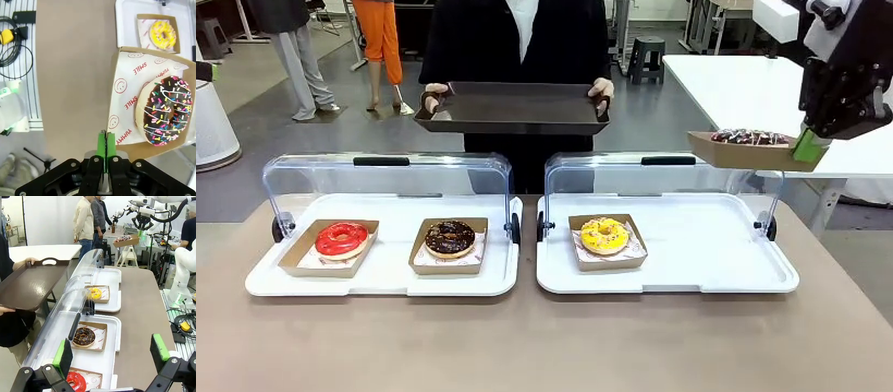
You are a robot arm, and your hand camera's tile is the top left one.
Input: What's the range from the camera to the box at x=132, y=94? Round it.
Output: About 17 cm.
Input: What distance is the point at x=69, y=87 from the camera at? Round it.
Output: It's about 46 cm away.
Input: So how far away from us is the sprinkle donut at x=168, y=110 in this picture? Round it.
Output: Around 16 cm.
